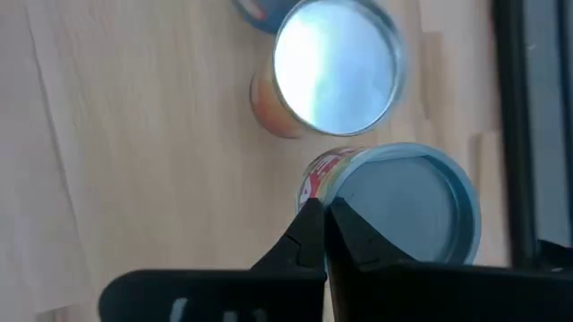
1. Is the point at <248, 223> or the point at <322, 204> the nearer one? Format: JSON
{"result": "point at <322, 204>"}
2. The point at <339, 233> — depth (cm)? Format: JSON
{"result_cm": 7.6}
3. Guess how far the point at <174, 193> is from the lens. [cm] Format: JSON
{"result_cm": 25.3}
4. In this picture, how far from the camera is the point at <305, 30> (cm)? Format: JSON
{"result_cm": 12.9}
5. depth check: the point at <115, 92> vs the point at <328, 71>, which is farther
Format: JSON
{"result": "point at <115, 92>"}
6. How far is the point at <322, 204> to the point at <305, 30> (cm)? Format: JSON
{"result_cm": 7.8}
